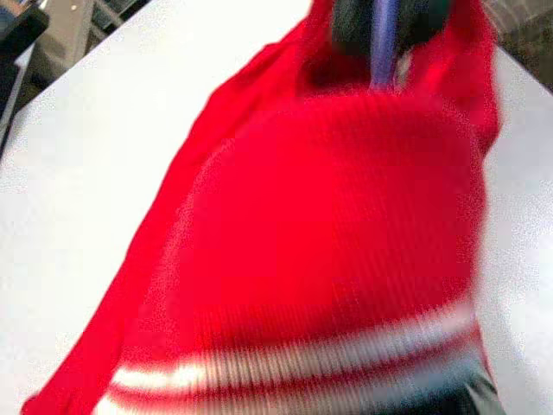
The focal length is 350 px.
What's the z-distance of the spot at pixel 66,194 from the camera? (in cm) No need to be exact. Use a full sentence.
Along the camera's viewing axis, the spot at pixel 66,194 is 48 centimetres out.
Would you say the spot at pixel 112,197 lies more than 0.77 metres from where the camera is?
no
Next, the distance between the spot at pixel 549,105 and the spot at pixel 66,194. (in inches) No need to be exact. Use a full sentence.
Going straight from the spot at pixel 549,105 to the spot at pixel 66,194 covers 21 inches.
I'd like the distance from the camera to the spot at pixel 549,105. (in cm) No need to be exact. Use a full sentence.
The spot at pixel 549,105 has a depth from the camera of 21 centimetres.
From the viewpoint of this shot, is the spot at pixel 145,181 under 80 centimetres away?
yes
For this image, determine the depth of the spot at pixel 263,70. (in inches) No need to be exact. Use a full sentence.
Seen from the camera, the spot at pixel 263,70 lies at a depth of 14 inches.
